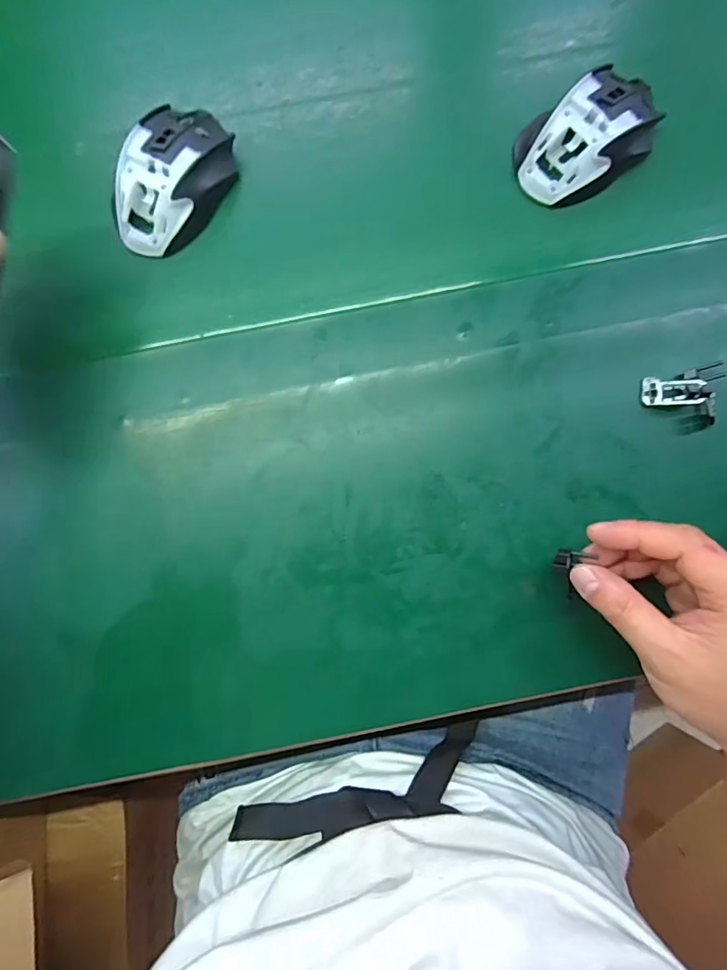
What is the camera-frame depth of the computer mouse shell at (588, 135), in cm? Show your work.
Edges: (524, 194), (649, 85)
Physical size parallel to the image plane ≈ 12.3 cm
Size in the image = √((649 - 524)² + (194 - 85)²) = 166 px
Focal length ≈ 490 px
Depth = focal length · physical size / size in the image = 490 · 12.3 / 166 = 36.3 cm
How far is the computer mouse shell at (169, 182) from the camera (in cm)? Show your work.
Edges: (168, 104), (168, 257)
Physical size parallel to the image plane ≈ 11.6 cm
Size in the image = 257 - 104 = 153 px
Depth = focal length · physical size / size in the image = 490 · 11.6 / 153 = 37.2 cm
